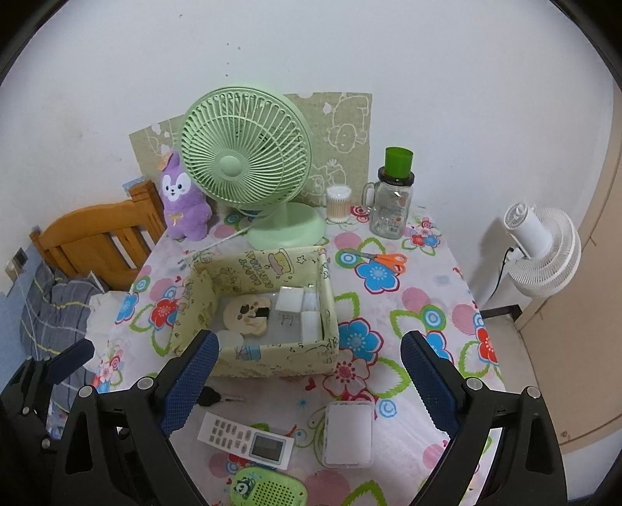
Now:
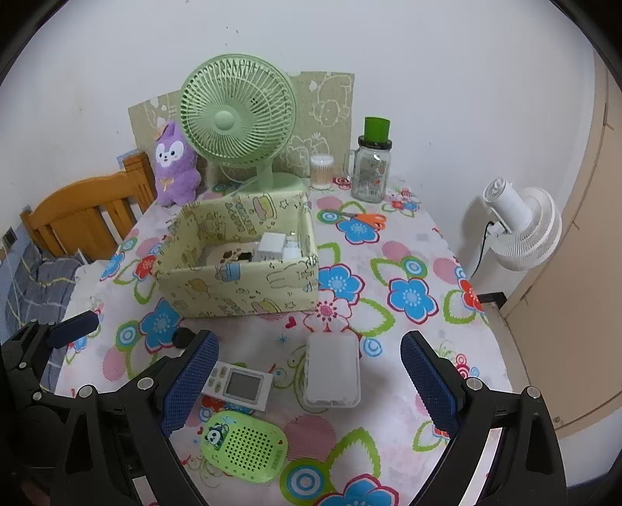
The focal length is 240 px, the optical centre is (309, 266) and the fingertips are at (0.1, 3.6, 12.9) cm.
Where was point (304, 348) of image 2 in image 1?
[323, 411]
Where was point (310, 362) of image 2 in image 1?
[329, 430]
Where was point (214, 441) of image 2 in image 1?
[242, 491]
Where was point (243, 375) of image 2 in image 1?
[267, 439]
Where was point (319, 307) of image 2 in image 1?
[338, 368]
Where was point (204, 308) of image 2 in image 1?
[225, 372]
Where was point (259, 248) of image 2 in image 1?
[277, 305]
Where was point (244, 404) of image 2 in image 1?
[268, 464]
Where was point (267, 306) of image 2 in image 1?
[288, 373]
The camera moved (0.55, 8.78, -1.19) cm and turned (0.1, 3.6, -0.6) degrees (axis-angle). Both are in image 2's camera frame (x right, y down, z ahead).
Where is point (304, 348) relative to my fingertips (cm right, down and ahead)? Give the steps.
Same point in image 1: (323, 411)
Lens distortion: too large to triangulate
Depth by eye ≈ 28.5 cm
Right of the camera ≈ -0.6 cm
Down from the camera ≈ 10.1 cm
Offset = (right, down, depth) - fingertips = (-0.6, 10.1, 28.5) - (0.1, 3.6, 12.9) = (-0.7, 6.5, 15.6) cm
Would closing now pinch that exact spot? no
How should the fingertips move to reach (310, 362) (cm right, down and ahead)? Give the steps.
Same point in image 1: (329, 430)
Lens distortion: too large to triangulate
Depth by eye ≈ 24.1 cm
Right of the camera ≈ 0.1 cm
Down from the camera ≈ 10.3 cm
Offset = (right, down, depth) - fingertips = (0.1, 10.3, 24.1) - (0.1, 3.6, 12.9) = (0.0, 6.7, 11.2) cm
Would closing now pinch that exact spot? no
